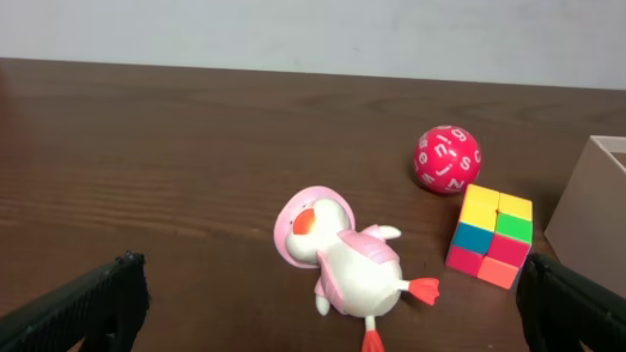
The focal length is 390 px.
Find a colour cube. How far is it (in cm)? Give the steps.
Location: (490, 246)
Edge pixels: (480, 278), (505, 194)
Span in the image = sqrt((505 - 480)^2 + (278 - 194)^2) = 88 px
Real span ≈ 6.6 cm
Depth = focal length * real span / span in the image = 390 * 6.6 / 88 = 29.2 cm
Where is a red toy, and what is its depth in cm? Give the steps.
Location: (448, 152)
Edge pixels: (413, 159), (481, 159)
Span in the image = 481 - 413 = 68 px
Real span ≈ 6.0 cm
Depth = focal length * real span / span in the image = 390 * 6.0 / 68 = 34.4 cm
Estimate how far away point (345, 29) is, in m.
0.57
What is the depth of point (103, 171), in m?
0.39
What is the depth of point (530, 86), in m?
0.61
